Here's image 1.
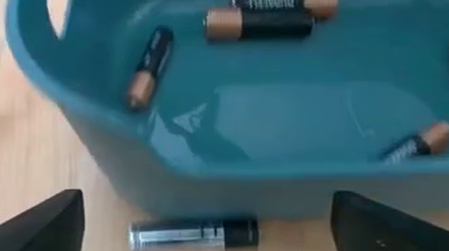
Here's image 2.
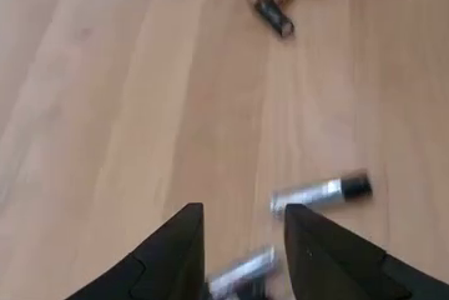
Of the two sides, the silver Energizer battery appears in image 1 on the left.
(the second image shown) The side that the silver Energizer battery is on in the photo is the right.
